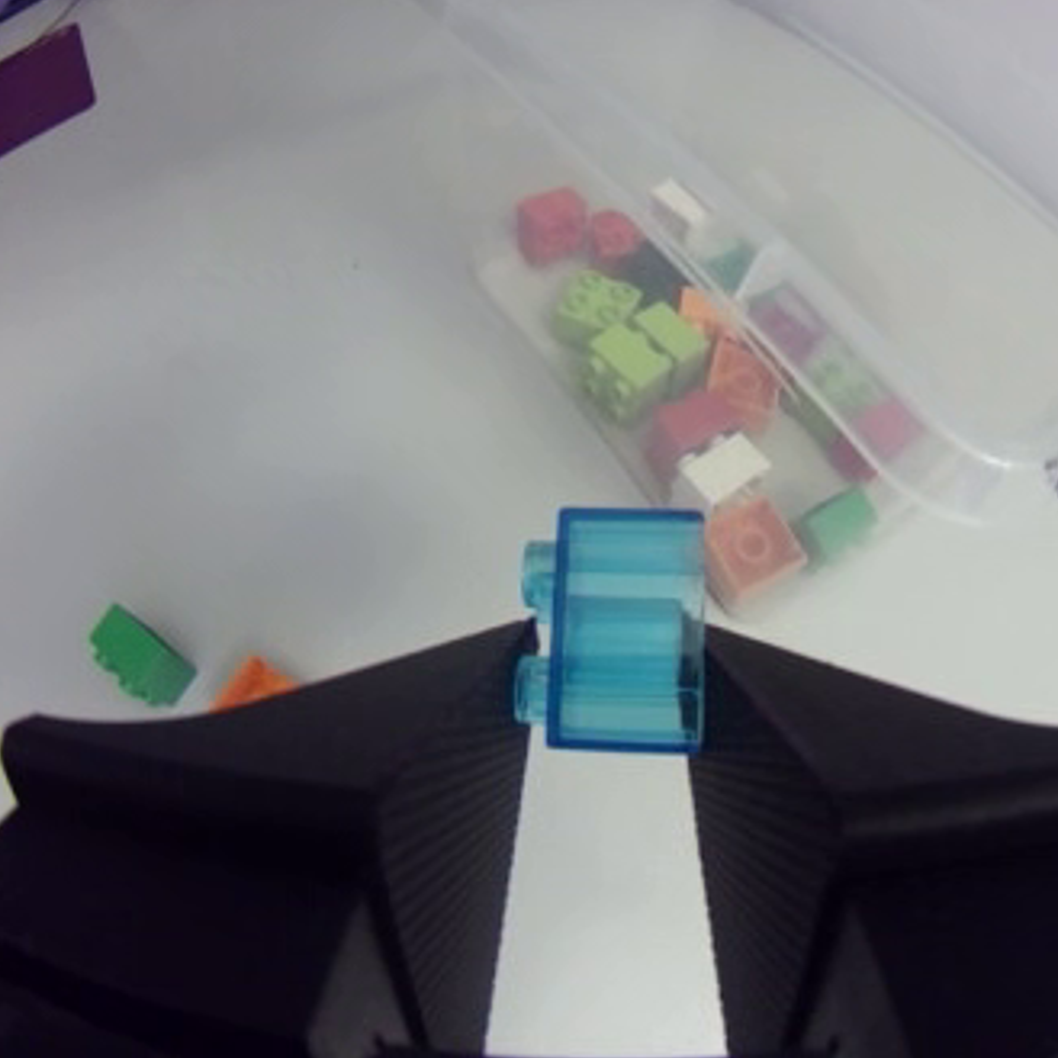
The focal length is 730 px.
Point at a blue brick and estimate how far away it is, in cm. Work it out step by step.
Position in the image: (619, 631)
Opposite edges: (617, 509), (617, 750)
Size in pixels = 750 − 509 = 241 px
Physical size ≈ 3.2 cm
Distance from the camera = focal length × physical size / size in pixels = 730 × 3.2 / 241 = 9.7 cm
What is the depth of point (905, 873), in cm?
4.0
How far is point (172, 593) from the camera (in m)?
0.258
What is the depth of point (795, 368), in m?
0.144
